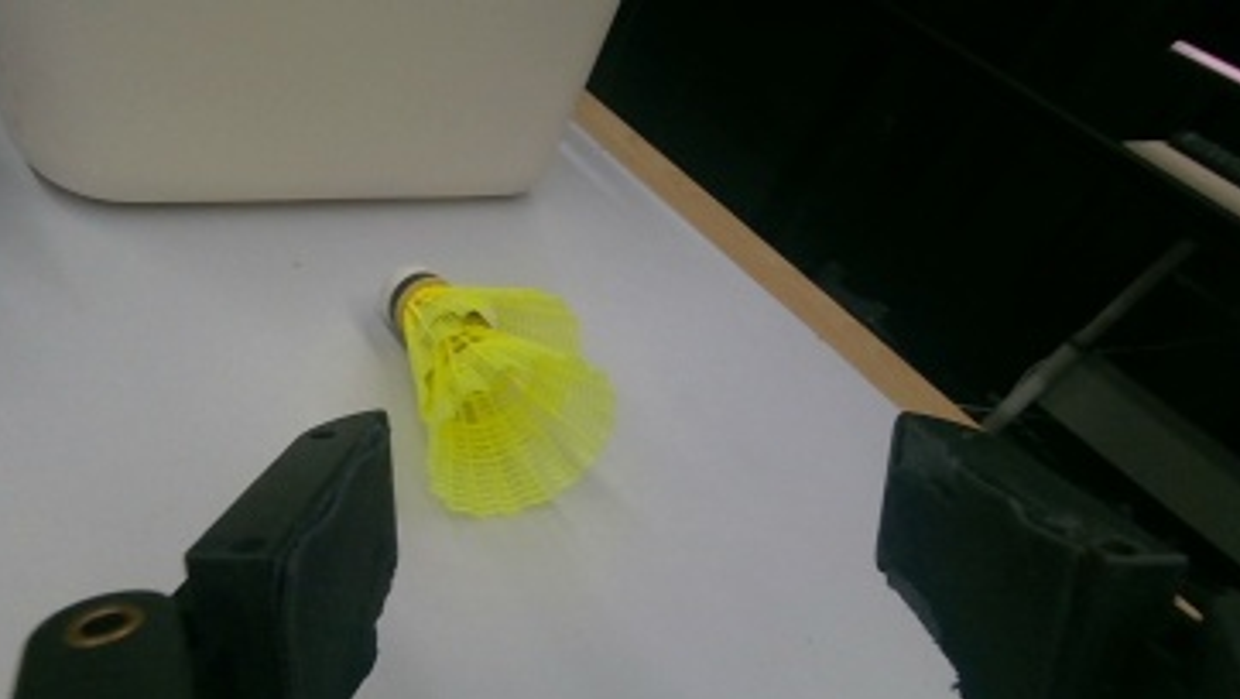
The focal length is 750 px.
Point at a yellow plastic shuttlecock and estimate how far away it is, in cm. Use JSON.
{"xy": [518, 402], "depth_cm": 26.8}
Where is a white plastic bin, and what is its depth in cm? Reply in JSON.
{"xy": [179, 101], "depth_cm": 26.5}
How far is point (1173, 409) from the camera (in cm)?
139.7
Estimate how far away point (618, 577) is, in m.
0.253
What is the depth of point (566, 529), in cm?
25.9
